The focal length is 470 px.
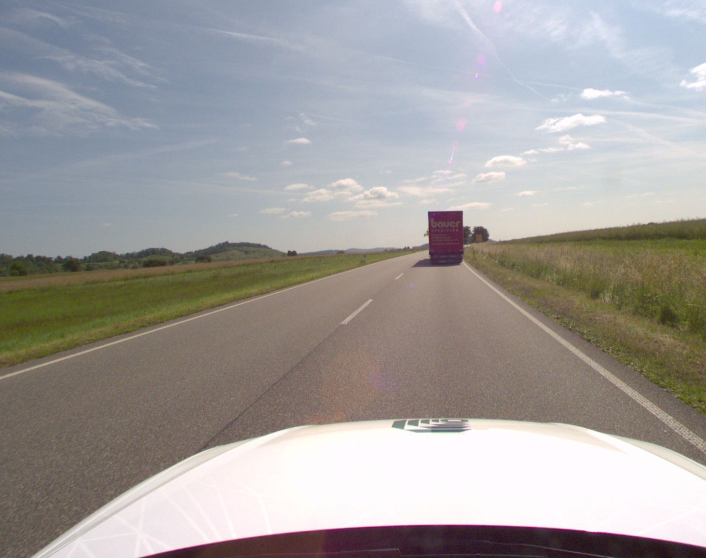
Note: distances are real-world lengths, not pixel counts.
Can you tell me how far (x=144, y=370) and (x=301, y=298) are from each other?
8.49 meters

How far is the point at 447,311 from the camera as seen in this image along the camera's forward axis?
10593 millimetres

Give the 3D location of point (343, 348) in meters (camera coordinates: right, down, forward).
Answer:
(-0.09, 1.01, 7.19)

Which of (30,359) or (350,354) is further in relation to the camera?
(30,359)

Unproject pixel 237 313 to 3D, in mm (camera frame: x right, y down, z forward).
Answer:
(-2741, 798, 12254)

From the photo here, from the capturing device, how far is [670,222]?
87.2ft

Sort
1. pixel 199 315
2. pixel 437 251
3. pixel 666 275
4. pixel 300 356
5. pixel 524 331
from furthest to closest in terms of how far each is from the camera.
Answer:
pixel 437 251, pixel 199 315, pixel 666 275, pixel 524 331, pixel 300 356

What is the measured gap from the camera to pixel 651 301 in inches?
349

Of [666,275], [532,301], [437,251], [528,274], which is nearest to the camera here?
[666,275]

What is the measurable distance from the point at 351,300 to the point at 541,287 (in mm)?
6354

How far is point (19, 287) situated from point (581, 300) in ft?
193

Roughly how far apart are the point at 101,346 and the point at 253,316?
3.26 m

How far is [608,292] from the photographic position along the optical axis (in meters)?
11.5

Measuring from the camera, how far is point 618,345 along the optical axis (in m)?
6.34

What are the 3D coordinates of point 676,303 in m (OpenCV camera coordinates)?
(6.13, 0.48, 8.09)

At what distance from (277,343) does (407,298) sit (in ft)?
20.5

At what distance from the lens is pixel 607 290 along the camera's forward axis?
38.2 ft

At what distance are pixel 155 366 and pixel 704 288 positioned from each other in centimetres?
848

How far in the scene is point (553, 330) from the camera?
780 centimetres

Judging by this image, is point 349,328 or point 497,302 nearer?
point 349,328

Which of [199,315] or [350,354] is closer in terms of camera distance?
[350,354]

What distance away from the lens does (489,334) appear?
7.74m

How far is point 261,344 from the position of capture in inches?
315
